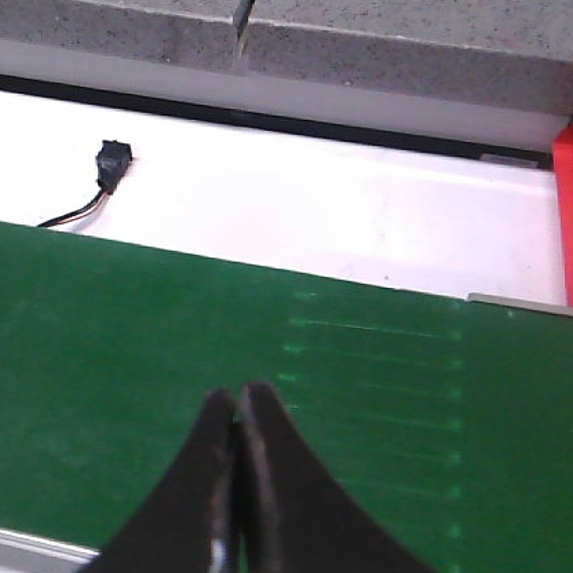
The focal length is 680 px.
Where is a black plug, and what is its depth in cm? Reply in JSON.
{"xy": [116, 154], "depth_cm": 47.3}
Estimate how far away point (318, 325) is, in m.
0.320
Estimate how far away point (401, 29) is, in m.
0.419
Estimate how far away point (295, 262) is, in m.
0.429
